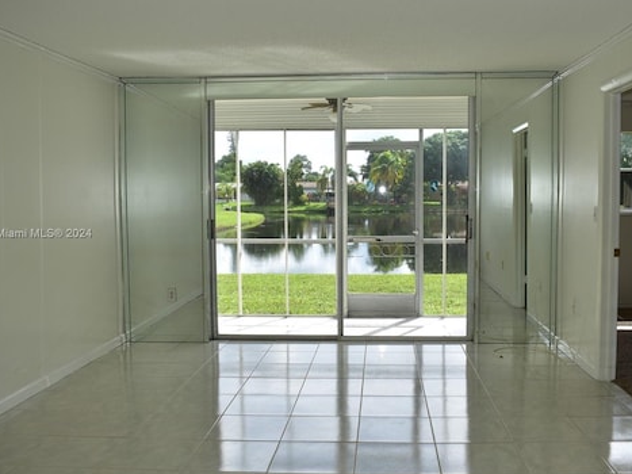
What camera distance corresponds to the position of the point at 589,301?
450 centimetres

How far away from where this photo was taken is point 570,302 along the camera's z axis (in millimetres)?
4949

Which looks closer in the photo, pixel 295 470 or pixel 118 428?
pixel 295 470

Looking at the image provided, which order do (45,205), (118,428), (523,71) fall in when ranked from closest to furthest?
1. (118,428)
2. (45,205)
3. (523,71)

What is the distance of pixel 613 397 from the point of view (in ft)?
13.1

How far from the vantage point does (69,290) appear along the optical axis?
4.72 meters

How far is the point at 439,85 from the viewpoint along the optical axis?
17.8 feet

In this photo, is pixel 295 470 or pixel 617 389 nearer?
pixel 295 470

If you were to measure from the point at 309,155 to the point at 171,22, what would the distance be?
223 cm

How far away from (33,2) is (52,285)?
1948mm

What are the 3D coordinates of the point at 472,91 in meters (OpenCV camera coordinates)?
(1.39, -1.28, 5.41)

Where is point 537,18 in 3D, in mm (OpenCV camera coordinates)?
(1314, -1295, 3608)

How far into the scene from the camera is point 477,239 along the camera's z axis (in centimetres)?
554

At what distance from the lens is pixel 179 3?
338 cm

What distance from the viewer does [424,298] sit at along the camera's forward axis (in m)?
6.13

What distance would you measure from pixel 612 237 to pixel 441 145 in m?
1.88

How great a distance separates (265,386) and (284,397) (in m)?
0.29

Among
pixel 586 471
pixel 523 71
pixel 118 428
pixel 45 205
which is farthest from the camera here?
pixel 523 71

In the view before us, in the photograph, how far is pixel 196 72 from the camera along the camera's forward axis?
17.6ft

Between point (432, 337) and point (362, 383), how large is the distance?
1.44m

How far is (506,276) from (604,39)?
2307 millimetres

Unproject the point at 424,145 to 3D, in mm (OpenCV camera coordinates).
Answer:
(1000, -843, 5682)
